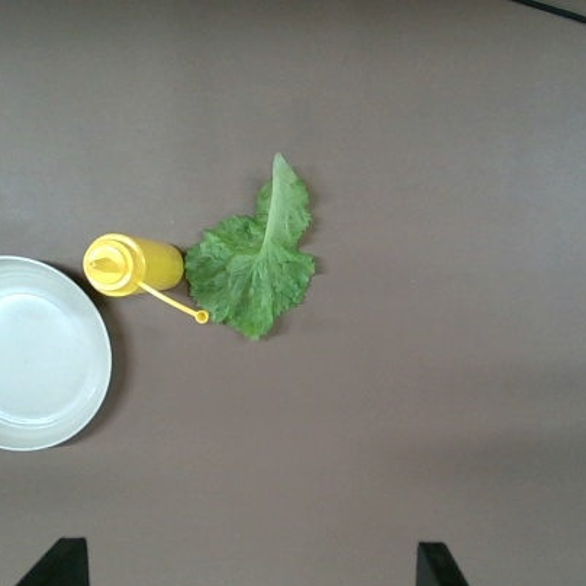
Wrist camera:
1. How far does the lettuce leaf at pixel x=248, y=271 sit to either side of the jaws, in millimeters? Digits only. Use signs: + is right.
-31
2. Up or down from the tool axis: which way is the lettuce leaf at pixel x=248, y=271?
up
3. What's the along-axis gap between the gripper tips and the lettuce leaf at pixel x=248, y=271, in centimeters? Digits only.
39.6
